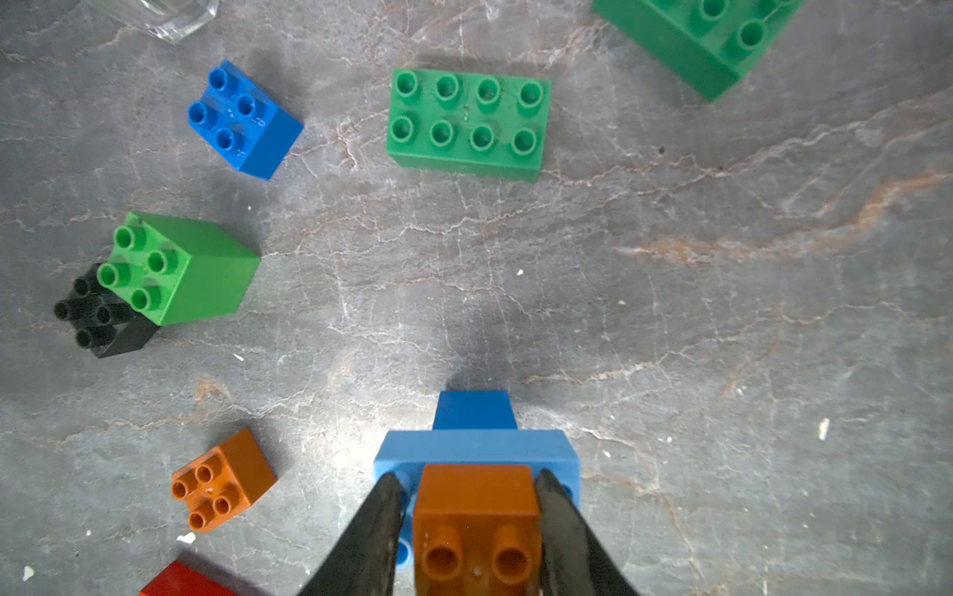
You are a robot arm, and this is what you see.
**The gripper should point straight at the green square @ (180, 267). How far must it move in each in-plane direction (centimetres)?**
11.4 cm left, 3.9 cm up

**The gripper should point straight at the blue square @ (242, 118). How far must it move in each in-plane direction (centimetres)?**
9.8 cm left, 8.8 cm up

**The gripper should point straight at the black square @ (98, 319). How far must it move in each in-plane direction (centimetres)?**
17.3 cm left, 1.0 cm up

**Am I, at my fingertips, closer than 3.3 cm to the orange brick @ (476, 510)? Write 1 for yes and 0 for no.**
1

**The orange square @ (224, 481) closer than 7 cm to the fingertips? Write 1 for yes and 0 for no.**
0

